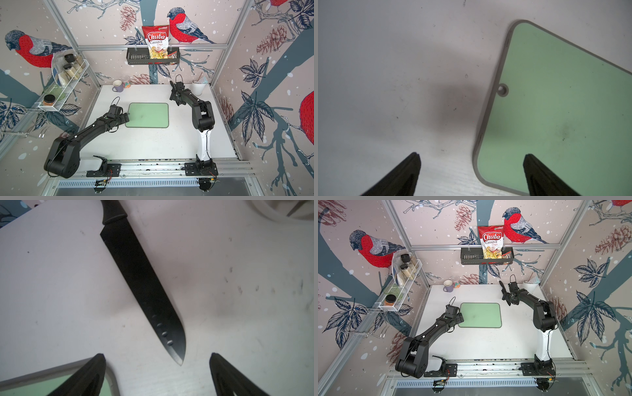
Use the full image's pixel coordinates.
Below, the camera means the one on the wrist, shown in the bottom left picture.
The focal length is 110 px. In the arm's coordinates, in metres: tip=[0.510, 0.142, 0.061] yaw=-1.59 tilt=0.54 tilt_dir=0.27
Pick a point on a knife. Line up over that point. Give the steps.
Knife: at (144, 288)
Going straight down, the gripper lands at: (163, 341)
Offset right in the picture ≈ -0.025 m
Offset up in the picture ≈ 0.064 m
Picture right, in the arm's axes = (cos(yaw), sin(yaw)) = (cos(-1.59), sin(-1.59)) = (-0.019, -1.000)
Picture up, in the arm's axes = (-sin(yaw), cos(yaw)) = (1.000, -0.019)
Move = offset right · picture right + offset up · picture up = -0.025 · (-0.019, -1.000) + 0.064 · (1.000, -0.019) = (0.064, 0.024) m
New position = tip + move = (0.510, 0.142) + (0.064, 0.024) = (0.574, 0.166) m
Distance to move = √(0.064² + 0.024²) = 0.068 m
Lined up before the move (within 0.02 m)? 0.068 ≥ 0.02, so no
